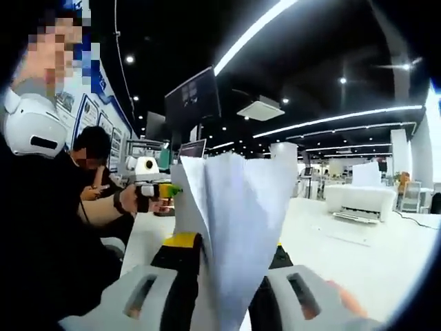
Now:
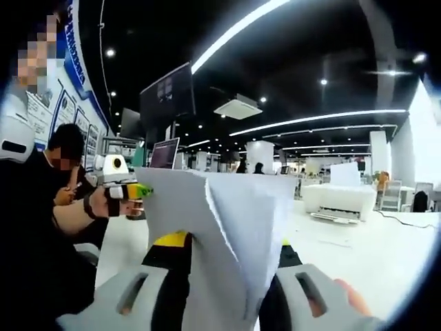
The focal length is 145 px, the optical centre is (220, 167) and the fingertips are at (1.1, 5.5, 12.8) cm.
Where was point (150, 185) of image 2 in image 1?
[180, 185]
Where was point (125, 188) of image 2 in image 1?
[157, 187]
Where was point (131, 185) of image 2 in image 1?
[163, 184]
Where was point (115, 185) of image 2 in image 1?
[146, 184]
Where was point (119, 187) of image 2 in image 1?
[151, 186]
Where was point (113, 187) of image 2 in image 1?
[145, 186]
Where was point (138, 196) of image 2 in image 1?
[168, 195]
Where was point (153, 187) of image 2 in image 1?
[182, 187]
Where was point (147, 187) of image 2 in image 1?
[178, 187]
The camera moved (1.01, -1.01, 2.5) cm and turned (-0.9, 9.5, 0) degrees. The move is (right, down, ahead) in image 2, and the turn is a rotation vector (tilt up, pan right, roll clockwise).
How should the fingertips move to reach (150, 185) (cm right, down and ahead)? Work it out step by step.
In image 1: (180, 185)
Lens distortion: small
With the camera's turn undone = (180, 185) rotated by (0.9, -9.5, 0) degrees = (153, 184)
Disparity in x = 153 - 150 = 3 px, too small to triangulate
Depth by eye ≈ 22.5 cm
Right of the camera ≈ -12.0 cm
Down from the camera ≈ 3.1 cm
Offset = (right, down, depth) - fingertips = (-12.0, 3.1, 22.5) - (1.1, 5.5, 12.8) = (-13.1, -2.4, 9.7) cm
If I closed now, would that point be between the fingertips? no
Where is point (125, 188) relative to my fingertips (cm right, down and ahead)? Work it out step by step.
In image 1: (157, 187)
Lens distortion: too large to triangulate
Depth by eye ≈ 23.1 cm
Right of the camera ≈ -18.1 cm
Down from the camera ≈ 4.0 cm
Offset = (right, down, depth) - fingertips = (-18.1, 4.0, 23.1) - (1.1, 5.5, 12.8) = (-19.2, -1.5, 10.3) cm
If I closed now, would that point be between the fingertips? no
